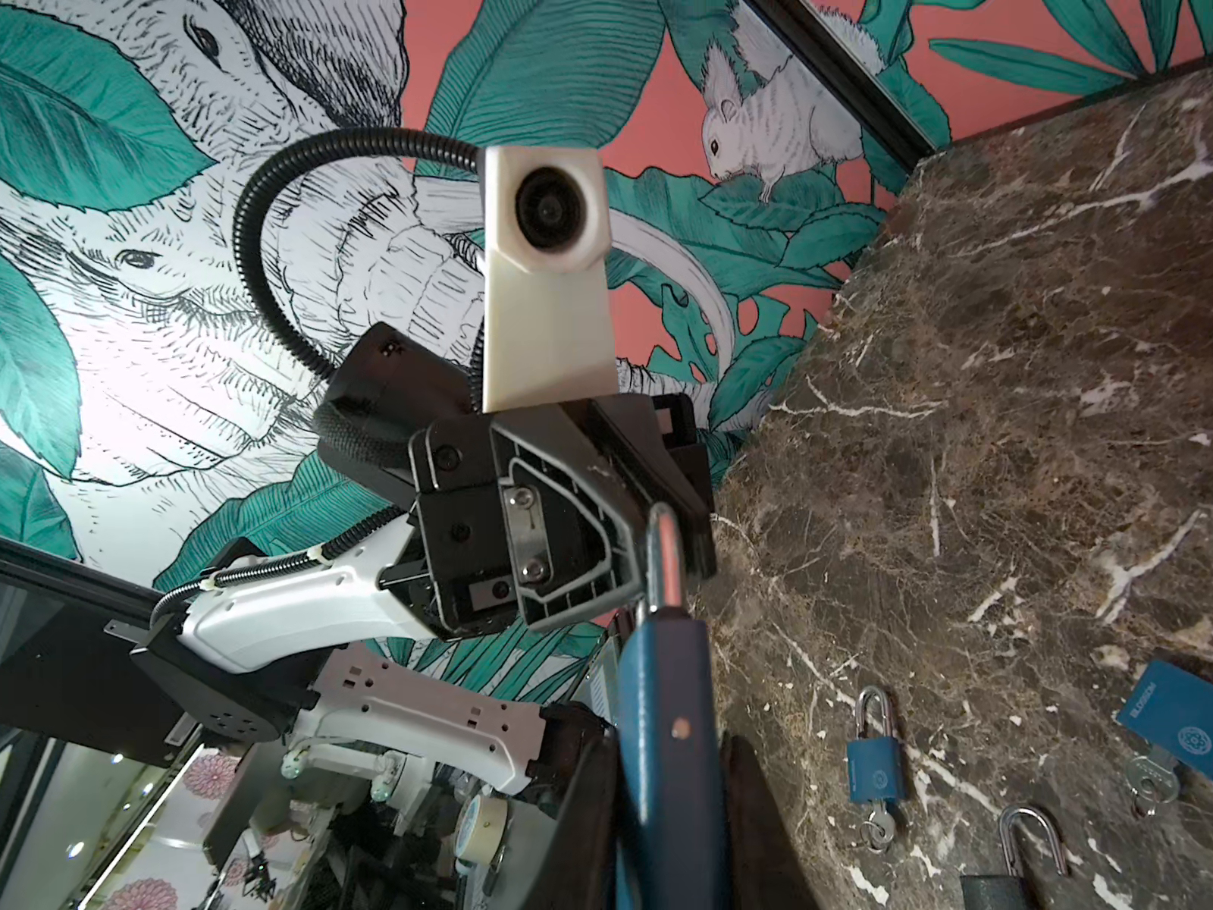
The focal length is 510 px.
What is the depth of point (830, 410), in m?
0.581
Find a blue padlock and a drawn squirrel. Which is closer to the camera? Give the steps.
Blue padlock: at (1197, 722), depth ≈ 22.2 cm
Drawn squirrel: at (772, 134), depth ≈ 66.8 cm
Comparison: 22.2 < 66.8
Answer: blue padlock
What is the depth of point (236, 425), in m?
0.634
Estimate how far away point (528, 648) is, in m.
0.830
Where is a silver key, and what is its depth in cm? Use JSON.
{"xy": [879, 829], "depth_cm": 32.5}
